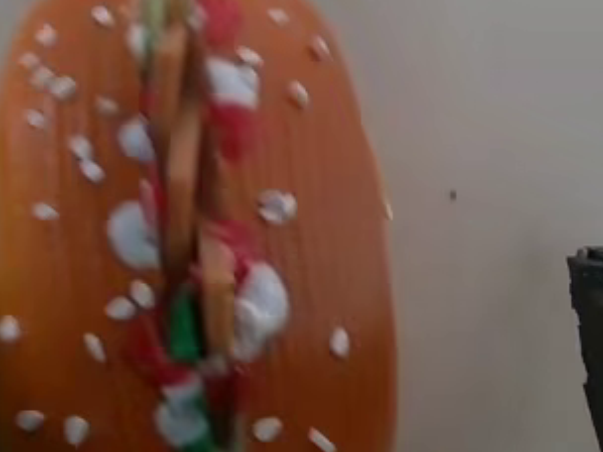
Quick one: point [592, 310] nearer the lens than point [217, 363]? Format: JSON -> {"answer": false}
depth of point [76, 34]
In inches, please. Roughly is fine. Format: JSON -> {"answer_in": 3}
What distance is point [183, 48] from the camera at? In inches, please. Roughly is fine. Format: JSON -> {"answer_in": 3}
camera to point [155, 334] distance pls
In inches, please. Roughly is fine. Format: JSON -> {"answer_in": 3}
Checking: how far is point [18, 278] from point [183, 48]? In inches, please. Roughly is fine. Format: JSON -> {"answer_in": 1}
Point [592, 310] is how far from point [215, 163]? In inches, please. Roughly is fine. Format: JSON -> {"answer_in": 2}
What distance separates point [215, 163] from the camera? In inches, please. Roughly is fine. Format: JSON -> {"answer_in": 3}
